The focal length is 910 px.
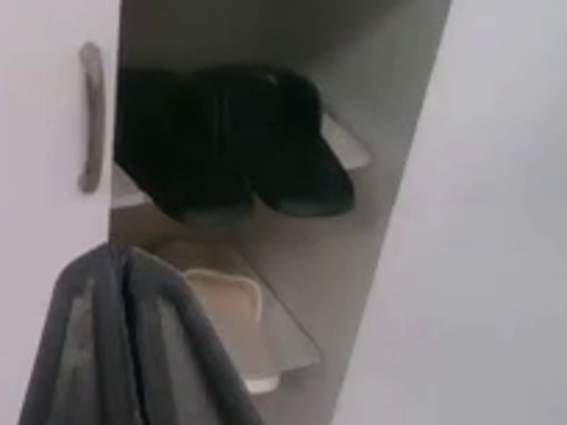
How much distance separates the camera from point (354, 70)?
0.715m

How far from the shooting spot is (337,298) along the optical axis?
76.2 cm

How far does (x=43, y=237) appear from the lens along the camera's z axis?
0.535 m

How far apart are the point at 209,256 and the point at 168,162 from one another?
26.0 centimetres

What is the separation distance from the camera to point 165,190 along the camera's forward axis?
62.8 centimetres

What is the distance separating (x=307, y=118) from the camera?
706 mm

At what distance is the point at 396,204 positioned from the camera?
2.192 ft

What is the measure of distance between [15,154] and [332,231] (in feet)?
1.076

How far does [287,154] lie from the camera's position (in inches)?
26.63

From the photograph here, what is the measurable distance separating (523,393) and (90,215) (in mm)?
375

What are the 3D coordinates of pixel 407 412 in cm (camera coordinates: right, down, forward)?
(9.3, 15.9, 76.2)

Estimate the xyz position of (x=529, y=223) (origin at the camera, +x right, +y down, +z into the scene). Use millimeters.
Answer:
(154, 10, 665)

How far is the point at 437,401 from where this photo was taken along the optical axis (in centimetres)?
75.3

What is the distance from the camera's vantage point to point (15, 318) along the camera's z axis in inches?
21.87

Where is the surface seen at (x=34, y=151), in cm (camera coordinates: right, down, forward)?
(-13.7, -3.5, 50.0)

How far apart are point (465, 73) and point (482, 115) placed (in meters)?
0.030

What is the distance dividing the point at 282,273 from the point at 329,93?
181 mm
